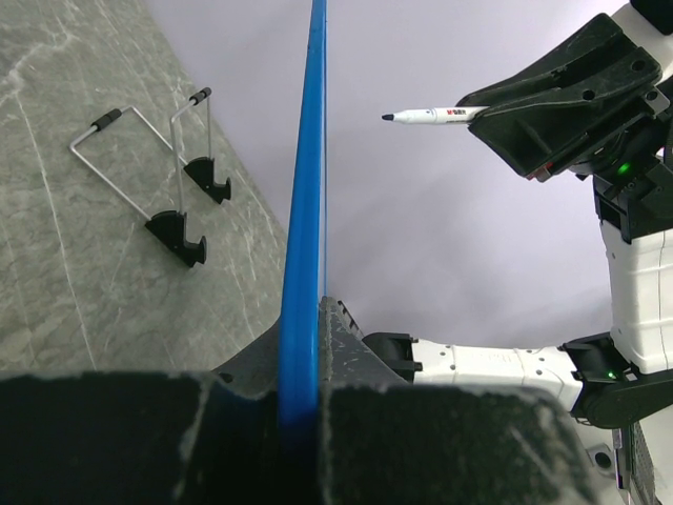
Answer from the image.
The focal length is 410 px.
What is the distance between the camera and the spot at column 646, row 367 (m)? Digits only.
0.445
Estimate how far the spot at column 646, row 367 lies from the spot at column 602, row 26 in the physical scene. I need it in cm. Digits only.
36.5
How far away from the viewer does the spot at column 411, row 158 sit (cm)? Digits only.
72.6
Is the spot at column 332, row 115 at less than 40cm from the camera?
no
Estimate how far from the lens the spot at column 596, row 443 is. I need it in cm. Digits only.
59.3
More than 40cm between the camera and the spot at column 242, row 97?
yes
